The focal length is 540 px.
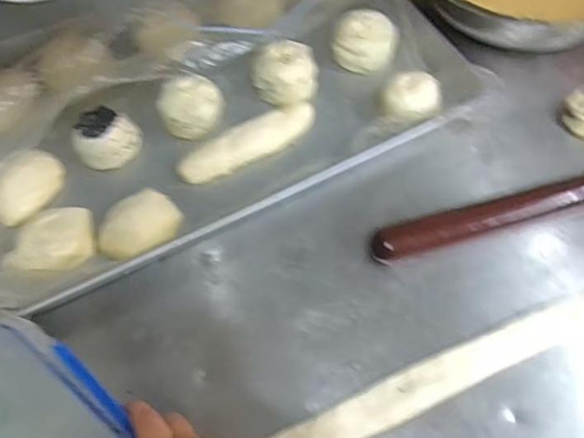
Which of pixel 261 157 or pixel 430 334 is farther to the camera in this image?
pixel 261 157

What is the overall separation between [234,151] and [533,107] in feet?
1.244

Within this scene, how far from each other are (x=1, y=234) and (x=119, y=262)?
161 millimetres

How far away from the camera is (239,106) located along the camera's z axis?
68.8cm

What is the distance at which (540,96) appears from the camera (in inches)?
28.61

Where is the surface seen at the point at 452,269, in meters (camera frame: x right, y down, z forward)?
(0.168, 0.053, 0.584)

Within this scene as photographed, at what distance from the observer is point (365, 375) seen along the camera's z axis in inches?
21.31

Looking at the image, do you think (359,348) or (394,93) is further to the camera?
(394,93)

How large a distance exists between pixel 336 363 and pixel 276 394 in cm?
6.7

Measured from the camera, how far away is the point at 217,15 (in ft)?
2.549

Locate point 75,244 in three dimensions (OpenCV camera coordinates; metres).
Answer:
(-0.241, 0.028, 0.592)

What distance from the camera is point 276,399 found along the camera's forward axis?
535mm

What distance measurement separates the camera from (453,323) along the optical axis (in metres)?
0.564

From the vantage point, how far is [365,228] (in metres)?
0.611

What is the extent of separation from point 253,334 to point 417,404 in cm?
17.3

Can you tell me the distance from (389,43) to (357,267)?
30.5 centimetres

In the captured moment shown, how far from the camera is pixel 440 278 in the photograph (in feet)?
1.906

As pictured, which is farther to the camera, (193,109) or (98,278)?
(193,109)

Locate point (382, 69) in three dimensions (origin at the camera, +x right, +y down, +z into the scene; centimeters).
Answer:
(11.9, -19.7, 72.5)

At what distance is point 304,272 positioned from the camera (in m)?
0.591

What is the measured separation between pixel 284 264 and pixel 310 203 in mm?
82
